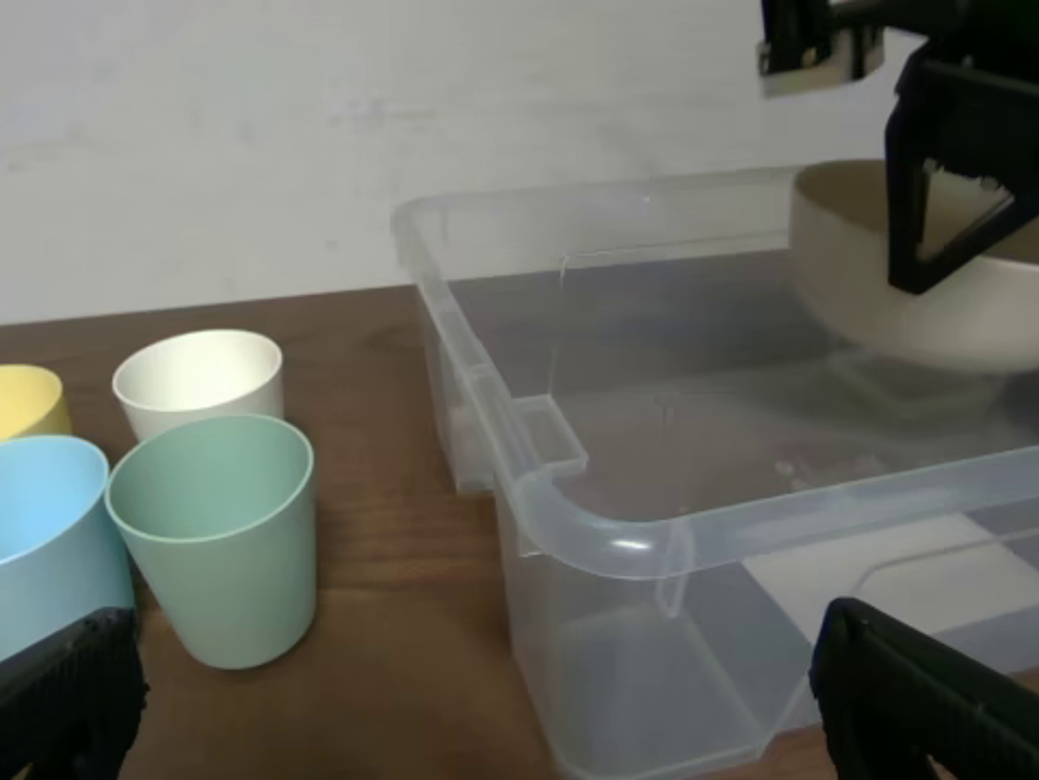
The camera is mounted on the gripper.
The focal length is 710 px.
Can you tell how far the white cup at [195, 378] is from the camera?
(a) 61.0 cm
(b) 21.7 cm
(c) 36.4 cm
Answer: (c)
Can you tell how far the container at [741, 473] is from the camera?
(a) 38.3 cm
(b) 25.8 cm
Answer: (a)
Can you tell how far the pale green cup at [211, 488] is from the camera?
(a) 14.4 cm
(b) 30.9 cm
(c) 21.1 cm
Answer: (b)
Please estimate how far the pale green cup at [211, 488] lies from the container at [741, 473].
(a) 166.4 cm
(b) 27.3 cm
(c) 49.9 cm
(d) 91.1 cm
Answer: (b)
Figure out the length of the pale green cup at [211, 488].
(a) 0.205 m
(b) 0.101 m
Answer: (b)
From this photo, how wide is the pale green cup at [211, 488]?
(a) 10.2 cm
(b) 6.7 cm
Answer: (b)
